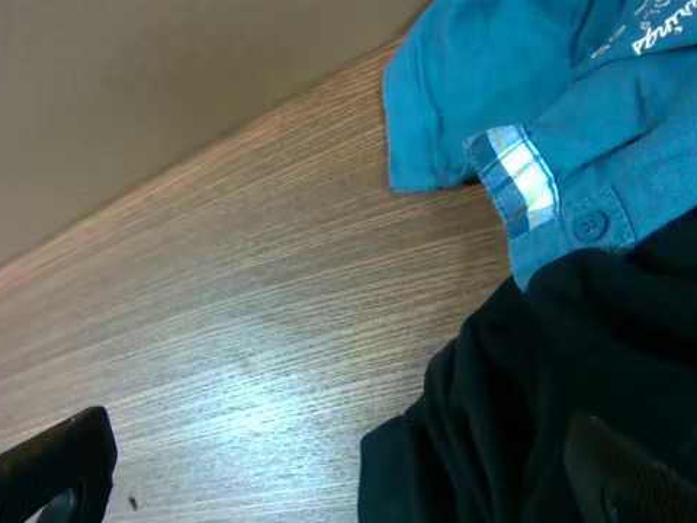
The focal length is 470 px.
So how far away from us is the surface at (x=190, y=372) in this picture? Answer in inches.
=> 11.0
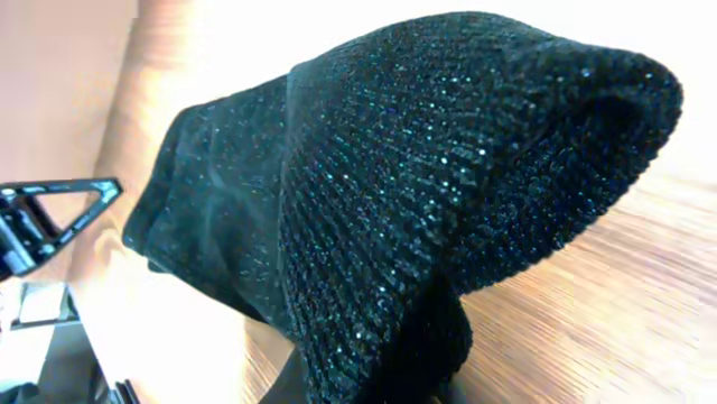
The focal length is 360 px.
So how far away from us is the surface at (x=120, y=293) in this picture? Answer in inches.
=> 24.2
